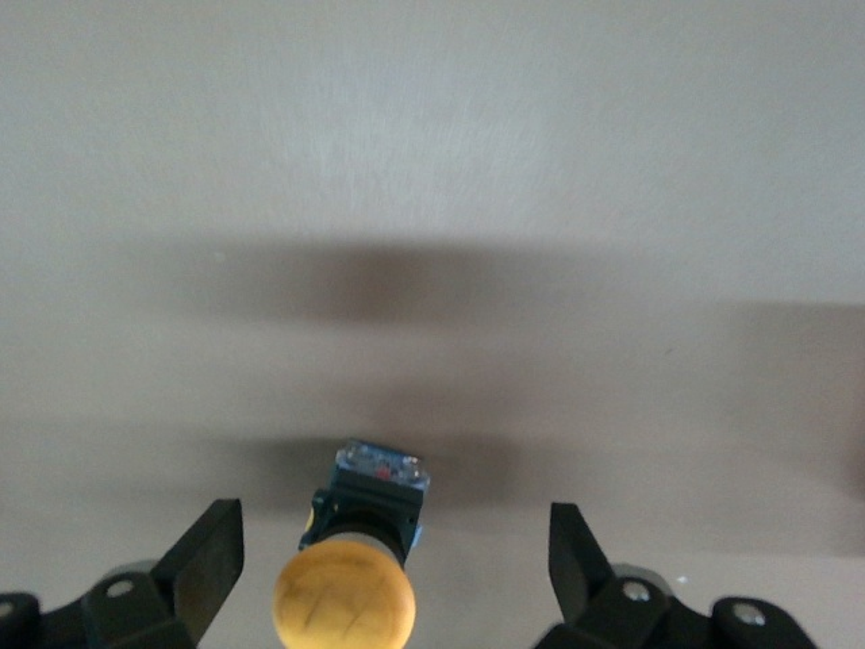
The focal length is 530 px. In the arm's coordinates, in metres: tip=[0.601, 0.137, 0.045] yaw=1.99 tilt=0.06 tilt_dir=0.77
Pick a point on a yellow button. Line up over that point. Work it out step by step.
Yellow button: at (343, 595)
Where the gripper would land: (404, 471)
Gap right in the image: about -0.015 m
Gap up in the image: about -0.006 m
Image right, in the arm's axes = (cos(yaw), sin(yaw)) = (cos(1.99), sin(1.99)) = (-0.407, 0.913)
Image up, in the arm's axes = (-sin(yaw), cos(yaw)) = (-0.913, -0.407)
Move = gap right * image right + gap up * image up = -0.015 * (-0.407, 0.913) + (-0.006) * (-0.913, -0.407) = (0.012, -0.011) m
Target = tip + move = (0.601, 0.137) + (0.012, -0.011) = (0.613, 0.126) m
Length of the move = sqrt(0.012^2 + (-0.011)^2) = 0.016 m
Lined up before moving (within 0.02 m)? 0.016 < 0.02, so yes
